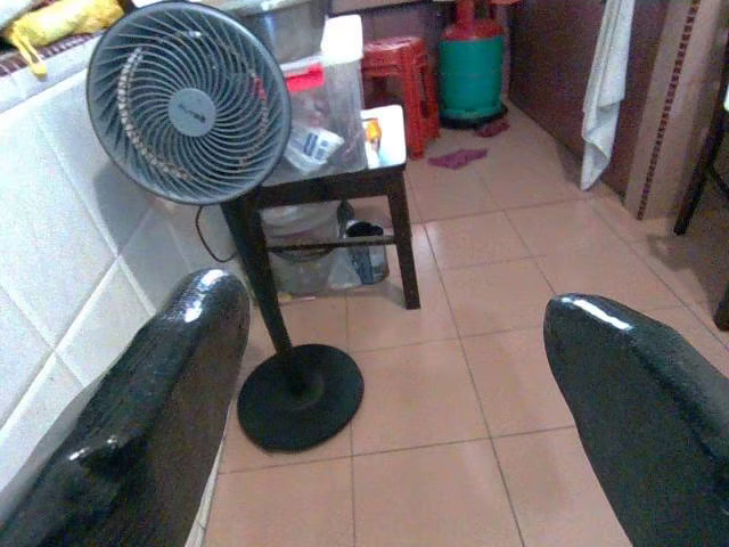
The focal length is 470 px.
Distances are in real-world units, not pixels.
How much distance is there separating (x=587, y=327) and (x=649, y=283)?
4.183ft

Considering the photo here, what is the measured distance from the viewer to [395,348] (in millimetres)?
1110

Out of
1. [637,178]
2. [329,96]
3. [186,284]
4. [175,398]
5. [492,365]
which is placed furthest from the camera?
[637,178]

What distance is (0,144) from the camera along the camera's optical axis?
0.53 meters

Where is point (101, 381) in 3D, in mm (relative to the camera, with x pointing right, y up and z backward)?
(-37, -15, -64)

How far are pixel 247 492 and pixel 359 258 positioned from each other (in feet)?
2.04

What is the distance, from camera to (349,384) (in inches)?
39.99

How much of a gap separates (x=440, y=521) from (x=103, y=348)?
0.61 m

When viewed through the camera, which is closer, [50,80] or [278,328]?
[50,80]

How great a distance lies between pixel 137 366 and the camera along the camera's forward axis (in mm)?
65

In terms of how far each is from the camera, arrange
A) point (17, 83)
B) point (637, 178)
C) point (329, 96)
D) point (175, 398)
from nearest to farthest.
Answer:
point (175, 398)
point (17, 83)
point (329, 96)
point (637, 178)

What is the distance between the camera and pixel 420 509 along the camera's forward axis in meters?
0.82

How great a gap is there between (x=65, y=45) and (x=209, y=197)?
320mm

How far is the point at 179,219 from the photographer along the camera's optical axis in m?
0.92

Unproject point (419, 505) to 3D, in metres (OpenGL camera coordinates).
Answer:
(0.091, -0.413, -0.825)

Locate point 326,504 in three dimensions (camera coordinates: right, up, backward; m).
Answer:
(-0.078, -0.421, -0.844)

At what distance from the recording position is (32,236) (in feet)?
1.80

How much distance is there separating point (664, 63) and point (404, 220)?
2.586ft

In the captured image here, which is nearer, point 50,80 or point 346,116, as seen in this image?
point 50,80

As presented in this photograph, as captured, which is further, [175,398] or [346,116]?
[346,116]

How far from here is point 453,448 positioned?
89.7 cm

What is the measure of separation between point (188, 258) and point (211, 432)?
0.92 meters

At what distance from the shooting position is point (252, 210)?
1.05 metres
